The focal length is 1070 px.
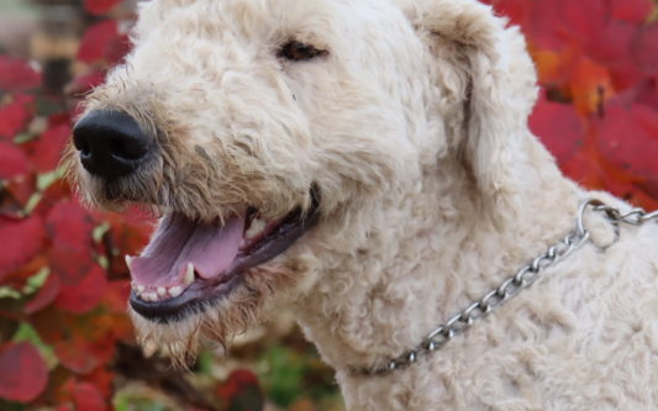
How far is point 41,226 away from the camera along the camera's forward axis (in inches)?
90.8

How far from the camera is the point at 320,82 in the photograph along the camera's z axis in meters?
1.82

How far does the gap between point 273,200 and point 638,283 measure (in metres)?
0.67

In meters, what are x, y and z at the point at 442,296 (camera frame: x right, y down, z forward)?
(0.20, 0.16, 1.95)

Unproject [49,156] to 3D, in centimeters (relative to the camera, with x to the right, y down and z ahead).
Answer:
(-64, -11, 241)

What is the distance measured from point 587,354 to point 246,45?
78 centimetres

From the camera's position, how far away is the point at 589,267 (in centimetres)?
195

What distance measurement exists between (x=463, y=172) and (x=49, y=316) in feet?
3.45

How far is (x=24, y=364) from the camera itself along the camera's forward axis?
7.69ft

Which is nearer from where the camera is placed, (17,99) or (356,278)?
(356,278)

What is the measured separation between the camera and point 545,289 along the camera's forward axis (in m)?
1.93

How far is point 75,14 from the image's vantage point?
23.4 feet

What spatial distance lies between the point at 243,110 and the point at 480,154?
430 millimetres

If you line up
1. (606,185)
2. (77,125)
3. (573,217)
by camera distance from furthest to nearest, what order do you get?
(606,185)
(573,217)
(77,125)

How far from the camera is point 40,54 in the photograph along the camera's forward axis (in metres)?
6.63

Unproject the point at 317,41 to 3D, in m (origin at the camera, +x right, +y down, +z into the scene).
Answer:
(-0.02, -0.28, 1.81)

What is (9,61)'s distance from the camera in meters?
2.43

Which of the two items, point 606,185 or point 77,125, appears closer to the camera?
point 77,125

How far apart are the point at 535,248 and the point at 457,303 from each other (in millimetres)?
174

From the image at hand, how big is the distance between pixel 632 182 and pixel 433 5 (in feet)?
2.79

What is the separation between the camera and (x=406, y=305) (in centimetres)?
194

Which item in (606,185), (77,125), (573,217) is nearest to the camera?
(77,125)

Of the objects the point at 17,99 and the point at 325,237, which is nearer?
the point at 325,237
